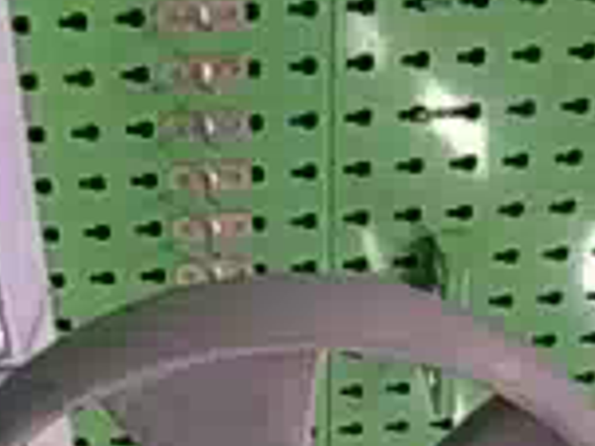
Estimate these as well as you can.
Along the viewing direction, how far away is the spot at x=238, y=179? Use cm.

Looks like 80.0 centimetres.

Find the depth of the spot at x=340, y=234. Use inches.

I'd estimate 32.9 inches.

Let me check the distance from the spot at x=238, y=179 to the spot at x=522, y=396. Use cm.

My estimate is 54.2 centimetres.

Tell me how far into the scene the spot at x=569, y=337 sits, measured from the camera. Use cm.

Roughly 91.1 centimetres from the viewpoint.

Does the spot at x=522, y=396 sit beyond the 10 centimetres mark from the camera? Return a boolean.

true

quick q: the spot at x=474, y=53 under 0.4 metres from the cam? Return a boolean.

false

